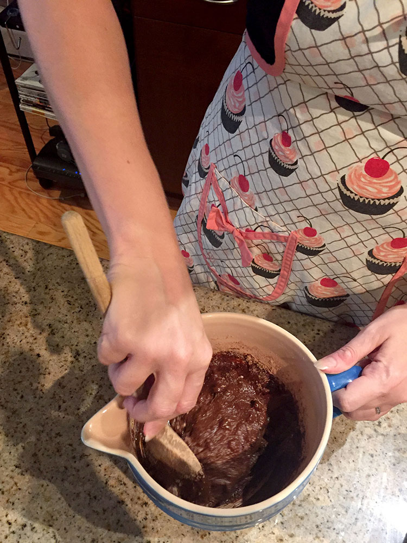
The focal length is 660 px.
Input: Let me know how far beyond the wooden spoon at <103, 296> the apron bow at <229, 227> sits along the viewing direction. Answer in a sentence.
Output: The camera's distance to the apron bow at <229, 227> is greater than its distance to the wooden spoon at <103, 296> by 265mm.
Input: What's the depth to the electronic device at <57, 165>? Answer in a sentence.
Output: From where the picture was taken, the electronic device at <57, 165> is about 1715mm away.
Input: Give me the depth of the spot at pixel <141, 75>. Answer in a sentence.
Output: From the look of it, the spot at pixel <141, 75> is 1419mm from the camera.
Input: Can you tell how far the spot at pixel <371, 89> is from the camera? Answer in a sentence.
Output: The z-distance from the camera to the spot at pixel <371, 89> is 640mm.
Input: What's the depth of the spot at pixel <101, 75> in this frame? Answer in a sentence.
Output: The distance between the lens and the spot at pixel <101, 75> is 640mm.
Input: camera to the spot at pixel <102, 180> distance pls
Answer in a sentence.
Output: Along the camera's viewing axis, the spot at pixel <102, 180> is 618mm out.
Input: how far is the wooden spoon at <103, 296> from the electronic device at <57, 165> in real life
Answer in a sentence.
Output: The electronic device at <57, 165> and the wooden spoon at <103, 296> are 1221mm apart.
